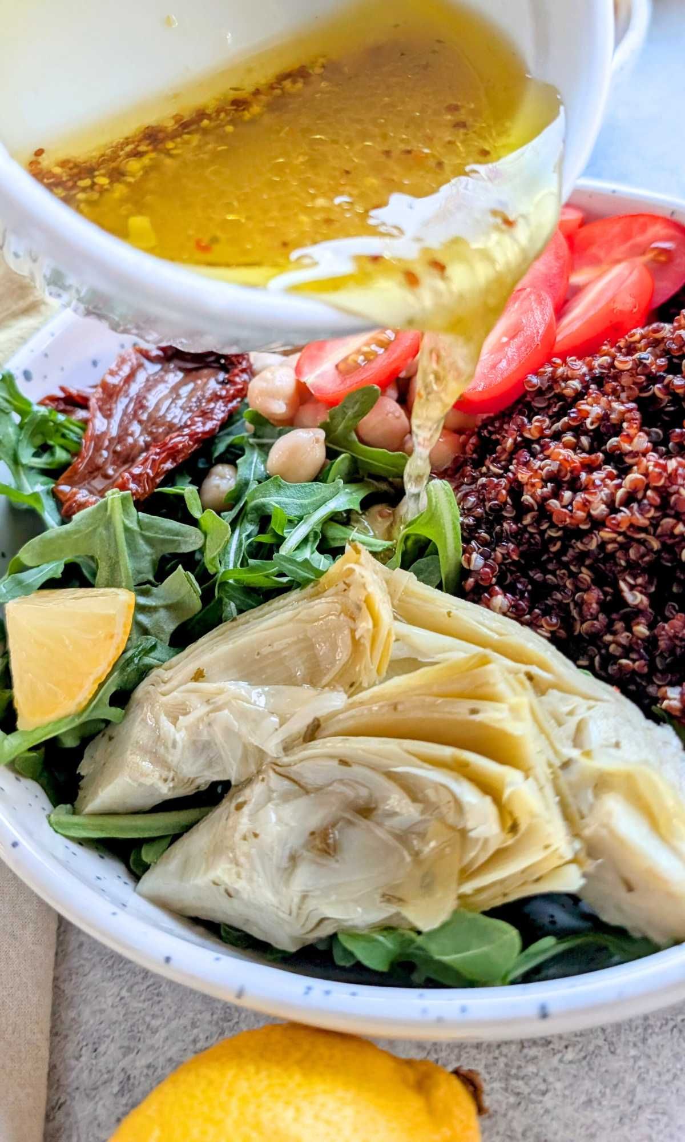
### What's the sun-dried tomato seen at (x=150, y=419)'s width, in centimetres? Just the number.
2.0

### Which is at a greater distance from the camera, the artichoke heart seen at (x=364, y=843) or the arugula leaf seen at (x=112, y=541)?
arugula leaf

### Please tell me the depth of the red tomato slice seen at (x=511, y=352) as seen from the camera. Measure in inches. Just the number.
8.8

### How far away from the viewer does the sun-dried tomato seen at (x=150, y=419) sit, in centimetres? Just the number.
23.6

